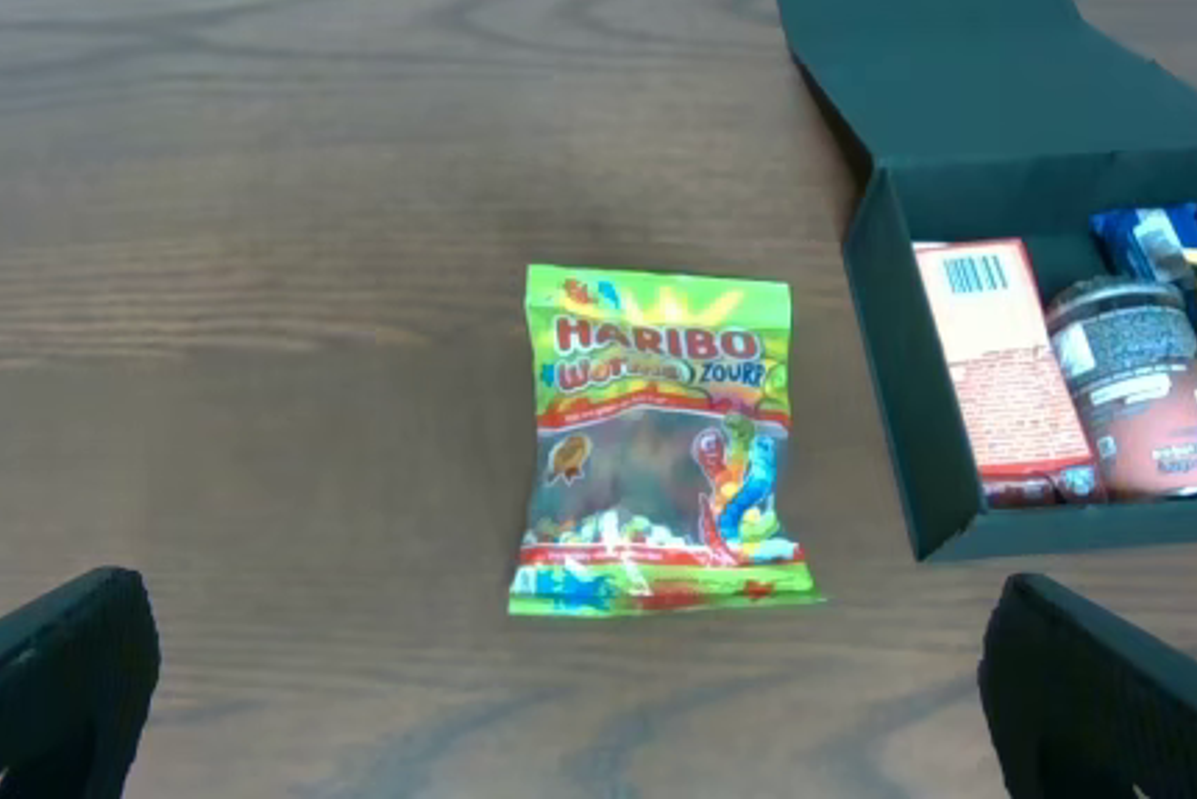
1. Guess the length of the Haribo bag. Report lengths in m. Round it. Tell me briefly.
That's around 0.17 meters.
